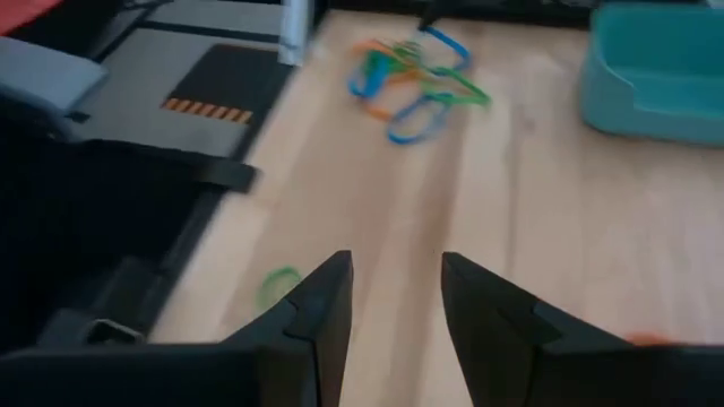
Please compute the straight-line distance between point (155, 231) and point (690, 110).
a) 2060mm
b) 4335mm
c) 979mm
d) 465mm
d)
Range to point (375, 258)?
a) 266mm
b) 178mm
a)
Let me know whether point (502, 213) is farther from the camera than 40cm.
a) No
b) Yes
a)
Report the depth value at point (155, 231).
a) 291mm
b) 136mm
a)
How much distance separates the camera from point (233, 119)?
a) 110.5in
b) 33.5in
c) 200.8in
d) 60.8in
d)
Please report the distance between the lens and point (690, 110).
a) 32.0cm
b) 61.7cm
a)
